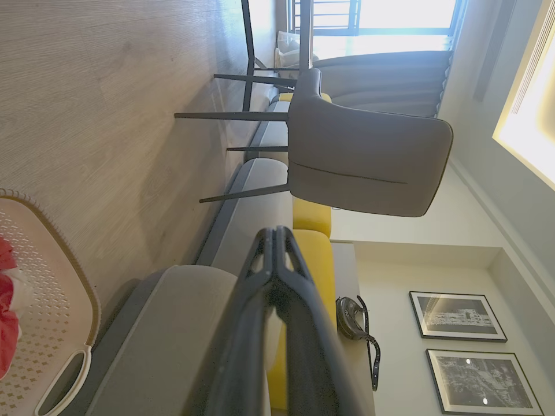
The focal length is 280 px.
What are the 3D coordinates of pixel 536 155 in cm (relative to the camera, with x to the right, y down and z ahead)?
(234.2, -47.2, 243.7)

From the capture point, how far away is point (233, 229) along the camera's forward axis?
50.59 inches

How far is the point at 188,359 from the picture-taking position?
1.888 feet

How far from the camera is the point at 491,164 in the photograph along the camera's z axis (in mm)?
3142

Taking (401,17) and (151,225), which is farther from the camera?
(401,17)

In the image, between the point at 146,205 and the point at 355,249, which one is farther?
the point at 355,249

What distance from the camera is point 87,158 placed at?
63.4 centimetres

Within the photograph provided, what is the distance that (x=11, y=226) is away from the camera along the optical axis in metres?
0.372

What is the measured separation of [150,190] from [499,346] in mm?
2906

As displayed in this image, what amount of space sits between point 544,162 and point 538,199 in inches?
13.95

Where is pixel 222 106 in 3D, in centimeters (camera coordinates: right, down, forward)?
(-30.1, -56.0, 154.2)

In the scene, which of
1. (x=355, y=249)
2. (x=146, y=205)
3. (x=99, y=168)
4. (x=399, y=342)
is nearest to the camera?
(x=99, y=168)

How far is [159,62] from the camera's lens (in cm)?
90.6

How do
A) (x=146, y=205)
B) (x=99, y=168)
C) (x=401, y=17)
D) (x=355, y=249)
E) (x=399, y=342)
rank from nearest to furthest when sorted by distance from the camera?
(x=99, y=168) < (x=146, y=205) < (x=399, y=342) < (x=355, y=249) < (x=401, y=17)

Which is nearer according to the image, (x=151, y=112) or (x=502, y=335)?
(x=151, y=112)

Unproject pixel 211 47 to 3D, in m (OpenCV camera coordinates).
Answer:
(-0.323, -0.783, 1.348)

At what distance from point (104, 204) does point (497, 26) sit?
418.3 centimetres

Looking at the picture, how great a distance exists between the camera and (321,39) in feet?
11.776

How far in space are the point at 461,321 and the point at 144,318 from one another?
9.029ft

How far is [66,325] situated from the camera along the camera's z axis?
453mm

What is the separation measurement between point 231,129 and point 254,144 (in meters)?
0.399

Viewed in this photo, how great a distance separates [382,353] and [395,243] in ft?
3.179

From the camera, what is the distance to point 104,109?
0.679 metres
